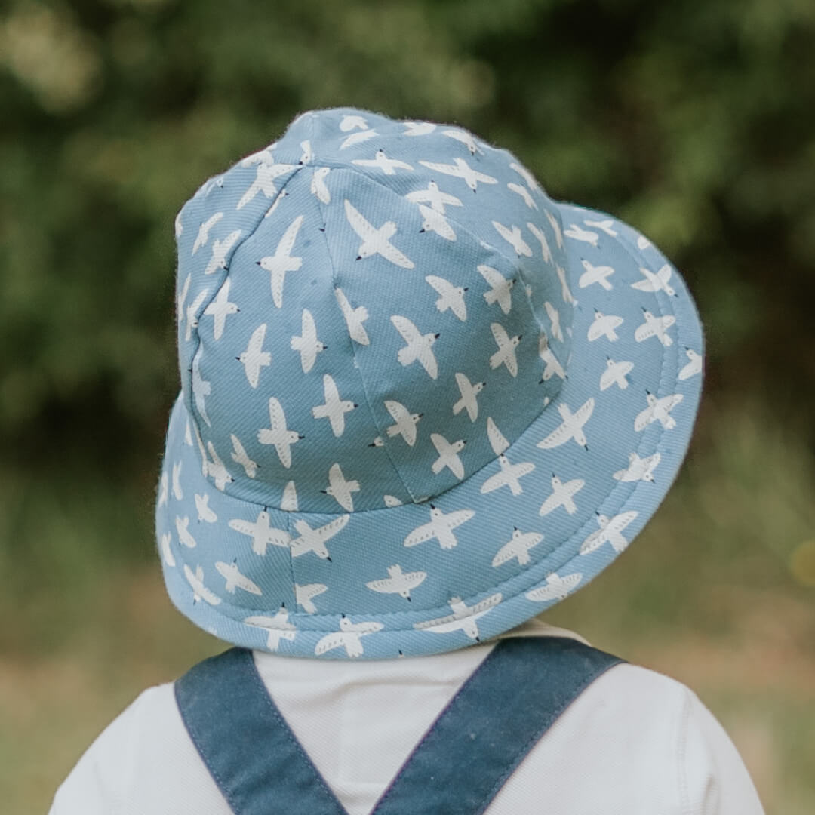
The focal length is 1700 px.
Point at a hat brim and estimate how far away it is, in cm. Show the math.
Pixel: (490, 513)
Opposite edges: (217, 635), (699, 363)
Span in pixels = √((699 - 217)² + (635 - 363)²) = 553 px
Actual span ≈ 24.4 cm
Depth = focal length · actual span / span in pixels = 1700 · 24.4 / 553 = 75.0 cm
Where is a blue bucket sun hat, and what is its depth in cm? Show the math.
Pixel: (409, 395)
Opposite edges: (197, 622), (580, 207)
Span in pixels = √((580 - 197)² + (622 - 207)²) = 565 px
Actual span ≈ 24.5 cm
Depth = focal length · actual span / span in pixels = 1700 · 24.5 / 565 = 73.7 cm
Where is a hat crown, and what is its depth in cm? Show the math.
Pixel: (366, 312)
Opposite edges: (206, 471), (516, 161)
Span in pixels = √((516 - 206)² + (471 - 161)²) = 438 px
Actual span ≈ 18.7 cm
Depth = focal length · actual span / span in pixels = 1700 · 18.7 / 438 = 72.6 cm
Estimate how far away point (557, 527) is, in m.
0.745
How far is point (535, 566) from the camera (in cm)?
74.0
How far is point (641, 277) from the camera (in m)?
0.848
